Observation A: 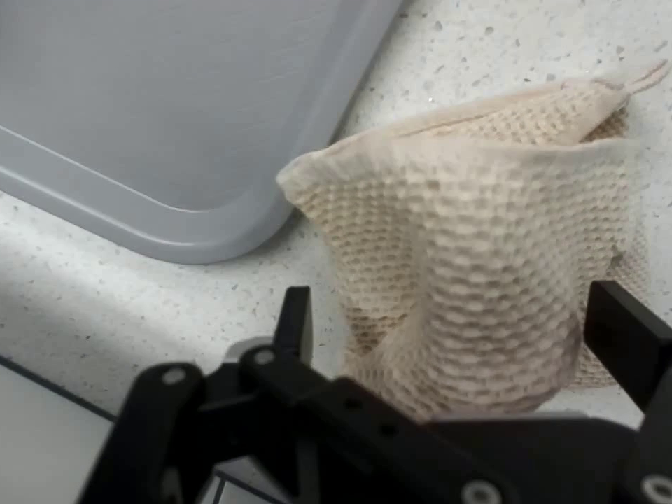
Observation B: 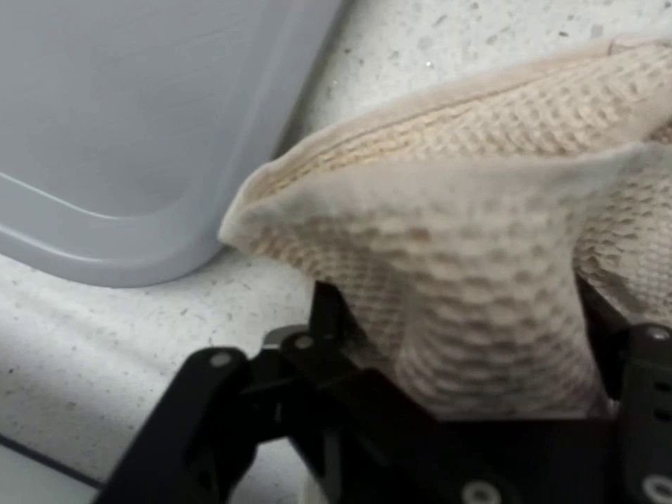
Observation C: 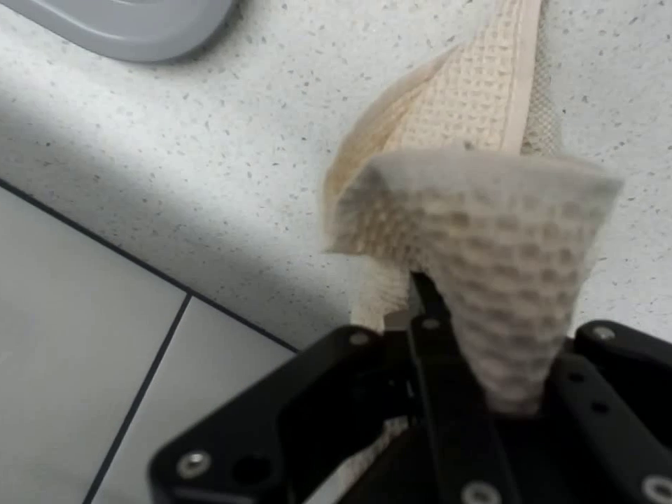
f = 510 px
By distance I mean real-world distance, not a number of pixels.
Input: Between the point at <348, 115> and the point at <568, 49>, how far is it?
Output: about 10.2 centimetres
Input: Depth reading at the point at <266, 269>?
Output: about 33.4 centimetres
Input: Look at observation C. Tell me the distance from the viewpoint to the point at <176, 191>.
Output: about 30.1 centimetres
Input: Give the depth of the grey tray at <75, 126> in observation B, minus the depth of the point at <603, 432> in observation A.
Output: 8.0 centimetres
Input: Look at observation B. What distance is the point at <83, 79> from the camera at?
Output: about 16.0 centimetres
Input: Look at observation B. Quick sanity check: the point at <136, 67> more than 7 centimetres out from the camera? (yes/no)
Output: yes
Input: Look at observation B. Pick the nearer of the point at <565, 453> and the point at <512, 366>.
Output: the point at <565, 453>
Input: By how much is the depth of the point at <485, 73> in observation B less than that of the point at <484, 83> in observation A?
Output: 6.6 centimetres
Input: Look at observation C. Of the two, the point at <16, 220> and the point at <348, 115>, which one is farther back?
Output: the point at <16, 220>
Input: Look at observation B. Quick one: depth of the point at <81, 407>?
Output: about 24.3 centimetres
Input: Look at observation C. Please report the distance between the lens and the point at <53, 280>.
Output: about 30.9 centimetres
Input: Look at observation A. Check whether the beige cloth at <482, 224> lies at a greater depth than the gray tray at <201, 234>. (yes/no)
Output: no
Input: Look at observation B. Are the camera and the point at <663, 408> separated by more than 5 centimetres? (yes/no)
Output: yes
